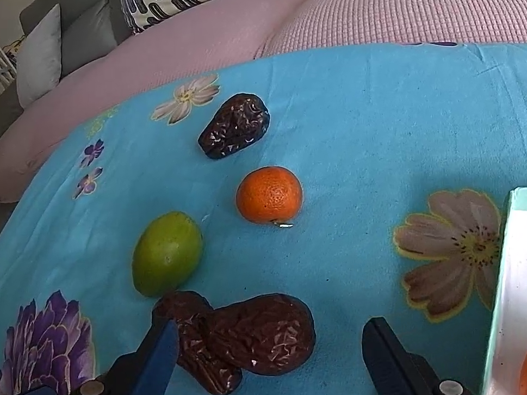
is a 8 cm opening between the fingers too small for the green fruit located at column 167, row 251?

no

Express, in the camera's frame, the shift needed to bring the large dark wrinkled date located at column 240, row 121 to the location of the green fruit located at column 167, row 251: left/right, up/down, forward/back.

3.7 cm to the left; 8.8 cm down; 4.2 cm back

